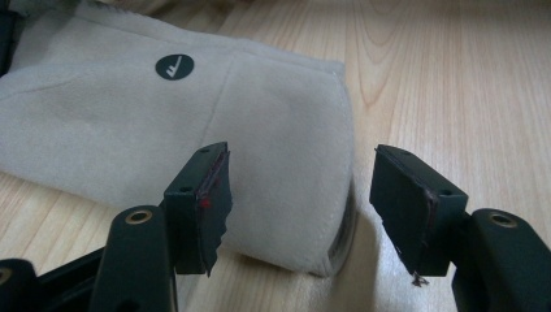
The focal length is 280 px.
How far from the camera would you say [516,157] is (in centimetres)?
12.3

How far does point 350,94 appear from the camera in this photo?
14.3cm

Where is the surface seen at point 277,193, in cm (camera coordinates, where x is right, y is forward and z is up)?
(0.1, 9.7, -1.3)

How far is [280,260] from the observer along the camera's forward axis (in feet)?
0.301

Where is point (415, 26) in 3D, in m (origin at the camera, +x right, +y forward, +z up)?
(0.084, 0.169, 0.078)

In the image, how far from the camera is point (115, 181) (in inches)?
4.16

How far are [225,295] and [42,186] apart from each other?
85mm

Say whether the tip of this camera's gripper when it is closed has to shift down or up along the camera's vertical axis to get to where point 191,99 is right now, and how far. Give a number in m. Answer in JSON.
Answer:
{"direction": "up", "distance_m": 0.031}

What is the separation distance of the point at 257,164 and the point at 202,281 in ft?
0.151

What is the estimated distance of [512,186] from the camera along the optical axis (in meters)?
0.116

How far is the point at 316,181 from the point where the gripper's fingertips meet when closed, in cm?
1.5

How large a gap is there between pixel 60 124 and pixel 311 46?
12.8cm

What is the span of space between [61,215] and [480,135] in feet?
0.606

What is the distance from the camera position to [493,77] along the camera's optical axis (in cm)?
14.7

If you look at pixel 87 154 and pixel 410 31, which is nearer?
pixel 87 154

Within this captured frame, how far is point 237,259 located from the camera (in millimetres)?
99

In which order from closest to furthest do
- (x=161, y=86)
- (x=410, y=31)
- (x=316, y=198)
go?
(x=316, y=198) → (x=161, y=86) → (x=410, y=31)

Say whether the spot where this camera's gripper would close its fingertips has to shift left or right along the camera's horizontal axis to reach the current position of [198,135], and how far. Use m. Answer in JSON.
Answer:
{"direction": "left", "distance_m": 0.040}

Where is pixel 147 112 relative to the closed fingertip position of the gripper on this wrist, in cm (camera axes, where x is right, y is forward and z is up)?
(-6.2, 0.2, 2.6)

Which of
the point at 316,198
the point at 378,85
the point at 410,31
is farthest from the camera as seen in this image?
the point at 410,31

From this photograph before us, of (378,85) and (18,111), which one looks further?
(378,85)

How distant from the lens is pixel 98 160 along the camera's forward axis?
109 mm

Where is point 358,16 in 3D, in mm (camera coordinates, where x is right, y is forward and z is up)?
(51, 175, 87)

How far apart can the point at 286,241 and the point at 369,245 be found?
0.035m

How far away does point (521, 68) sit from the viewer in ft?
0.492
